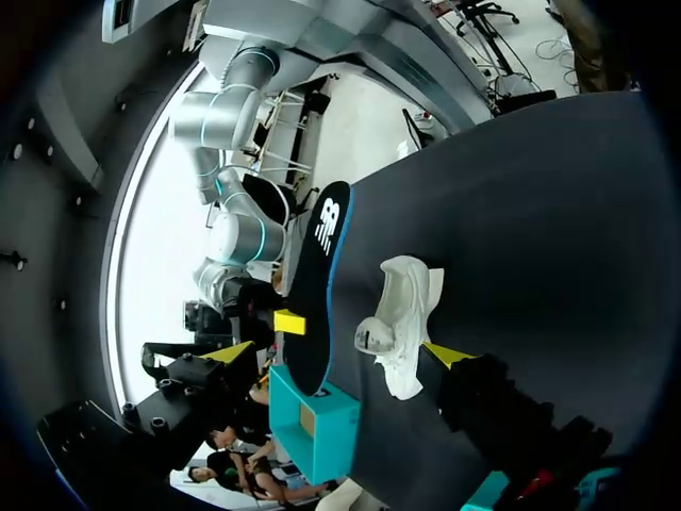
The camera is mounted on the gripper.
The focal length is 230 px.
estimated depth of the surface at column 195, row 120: 0.30 metres.
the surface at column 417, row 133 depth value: 0.82 metres.
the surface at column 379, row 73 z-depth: 0.55 metres.
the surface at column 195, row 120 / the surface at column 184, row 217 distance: 2.98 metres.
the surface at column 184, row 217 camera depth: 2.58 metres.
